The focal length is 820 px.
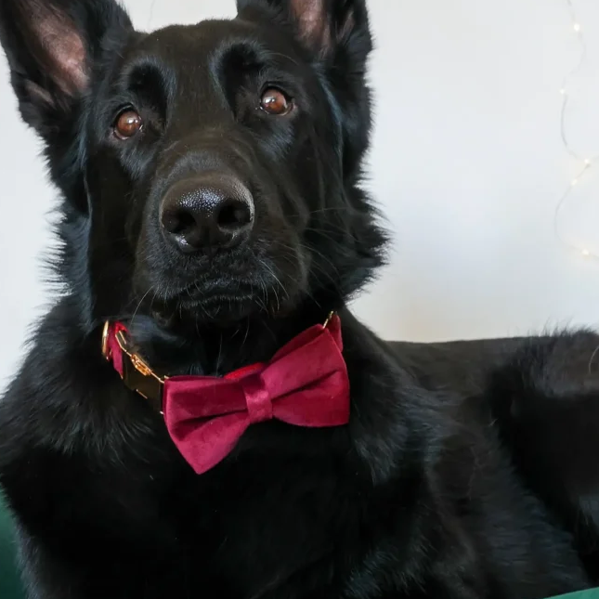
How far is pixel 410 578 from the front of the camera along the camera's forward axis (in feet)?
4.03

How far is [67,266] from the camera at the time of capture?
1416mm

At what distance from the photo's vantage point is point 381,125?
2.55 metres

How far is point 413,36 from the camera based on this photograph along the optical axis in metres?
2.51

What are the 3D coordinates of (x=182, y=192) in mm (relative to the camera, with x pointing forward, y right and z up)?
(1049, -151, 138)

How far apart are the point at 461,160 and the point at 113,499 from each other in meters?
1.70

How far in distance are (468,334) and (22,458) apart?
5.50ft

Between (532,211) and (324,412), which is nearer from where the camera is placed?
(324,412)

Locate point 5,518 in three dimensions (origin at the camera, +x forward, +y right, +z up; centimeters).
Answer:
(144, -52, -38)

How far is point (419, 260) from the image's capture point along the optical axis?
2.56 meters

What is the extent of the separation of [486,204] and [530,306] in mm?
356

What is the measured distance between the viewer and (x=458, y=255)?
2551mm

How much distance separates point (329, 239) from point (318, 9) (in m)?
0.46

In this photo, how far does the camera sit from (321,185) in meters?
1.37

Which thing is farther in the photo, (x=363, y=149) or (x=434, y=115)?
(x=434, y=115)

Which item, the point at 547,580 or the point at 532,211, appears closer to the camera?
the point at 547,580

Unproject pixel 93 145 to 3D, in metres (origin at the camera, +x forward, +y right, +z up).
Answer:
(1.39, -0.35, 0.27)

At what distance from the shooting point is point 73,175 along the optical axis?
4.70ft

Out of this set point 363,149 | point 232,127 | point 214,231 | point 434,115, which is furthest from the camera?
point 434,115

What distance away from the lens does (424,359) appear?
1.90m

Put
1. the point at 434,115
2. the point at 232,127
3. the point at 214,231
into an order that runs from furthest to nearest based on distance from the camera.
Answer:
the point at 434,115 → the point at 232,127 → the point at 214,231

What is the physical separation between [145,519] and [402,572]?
386mm

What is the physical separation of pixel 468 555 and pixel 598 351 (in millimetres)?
722
